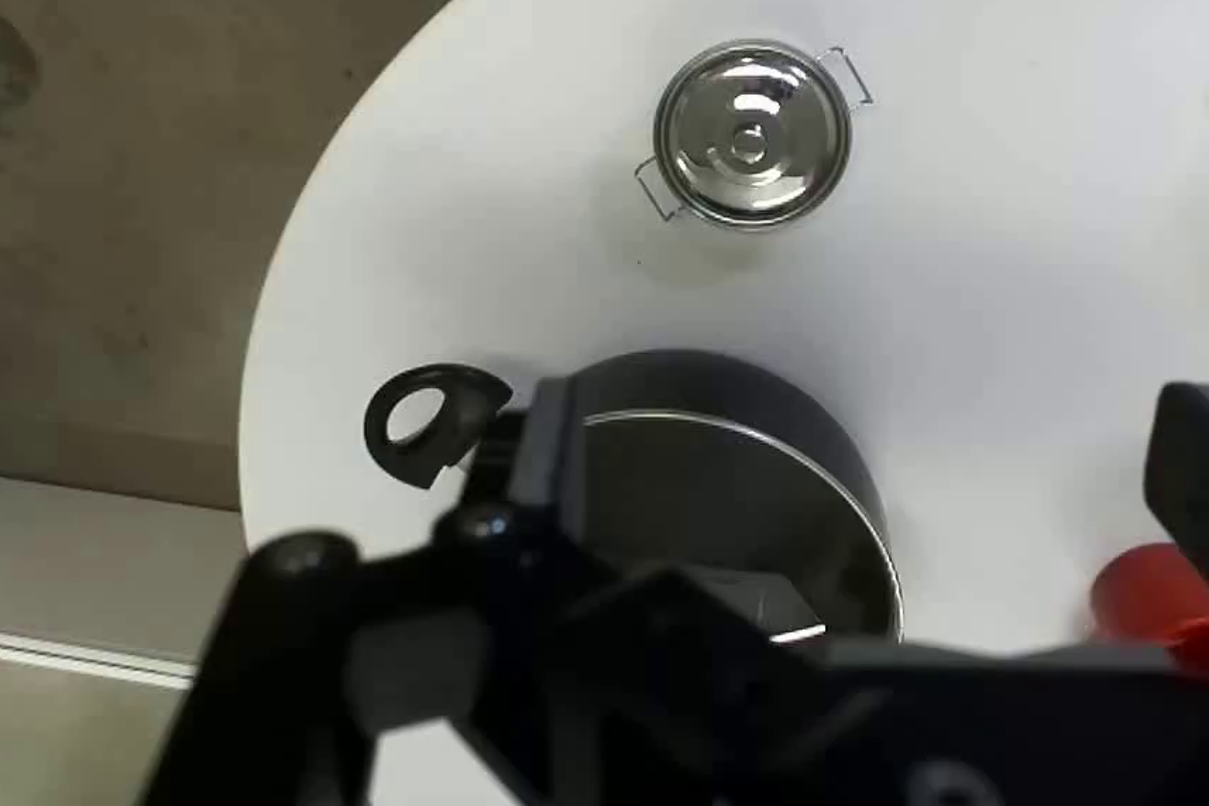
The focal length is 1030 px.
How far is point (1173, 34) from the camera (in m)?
0.528
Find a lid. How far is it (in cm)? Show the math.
Position in the image: (752, 119)
Edge pixels: (655, 134), (849, 134)
Size in the image = 849 - 655 = 194 px
Actual size ≈ 10.3 cm
Depth = focal length · actual size / size in the image = 1030 · 10.3 / 194 = 54.7 cm
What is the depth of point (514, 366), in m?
0.651
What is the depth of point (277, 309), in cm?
65.4
